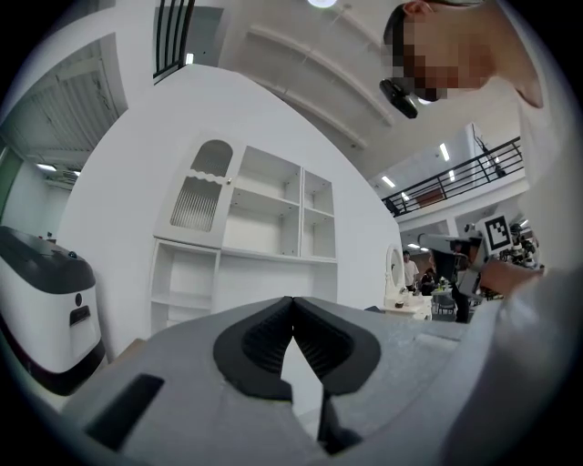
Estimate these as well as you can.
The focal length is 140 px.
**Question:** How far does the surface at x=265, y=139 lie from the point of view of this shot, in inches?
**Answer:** 44.7 in.

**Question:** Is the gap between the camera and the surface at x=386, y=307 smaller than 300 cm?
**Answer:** Yes.

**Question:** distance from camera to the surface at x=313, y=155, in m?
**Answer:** 1.424 m.

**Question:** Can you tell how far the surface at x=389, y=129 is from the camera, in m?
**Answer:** 3.949 m.

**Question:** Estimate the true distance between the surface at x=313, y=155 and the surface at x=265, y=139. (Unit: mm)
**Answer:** 570 mm.

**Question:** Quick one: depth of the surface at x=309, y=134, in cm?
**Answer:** 152.8 cm.

